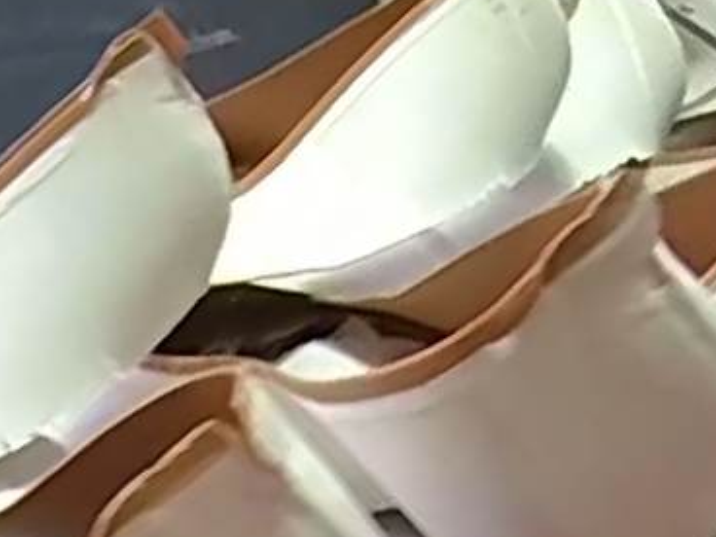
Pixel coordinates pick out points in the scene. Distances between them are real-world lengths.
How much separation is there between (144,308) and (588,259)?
148 millimetres

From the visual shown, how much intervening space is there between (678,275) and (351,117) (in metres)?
0.205

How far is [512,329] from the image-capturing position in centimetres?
26.7

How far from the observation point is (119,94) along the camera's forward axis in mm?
365

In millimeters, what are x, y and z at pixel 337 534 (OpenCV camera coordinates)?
(-4, 47, 249)

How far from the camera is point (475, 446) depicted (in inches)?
11.14

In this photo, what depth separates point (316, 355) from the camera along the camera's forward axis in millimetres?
426

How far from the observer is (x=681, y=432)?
27.7 centimetres

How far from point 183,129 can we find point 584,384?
0.146 meters

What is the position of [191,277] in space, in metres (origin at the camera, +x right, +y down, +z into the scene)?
(-0.046, 0.003, 0.379)

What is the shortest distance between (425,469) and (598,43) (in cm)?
25.8

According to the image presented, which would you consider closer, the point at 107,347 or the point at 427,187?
the point at 107,347

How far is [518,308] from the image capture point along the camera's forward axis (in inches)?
10.49

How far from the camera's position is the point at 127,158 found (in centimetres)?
36.1

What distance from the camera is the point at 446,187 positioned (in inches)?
17.89

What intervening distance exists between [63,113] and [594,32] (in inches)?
8.89

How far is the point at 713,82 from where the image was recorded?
2.498 ft

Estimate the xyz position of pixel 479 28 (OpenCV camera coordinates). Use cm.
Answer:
(4.0, -7.9, 45.4)
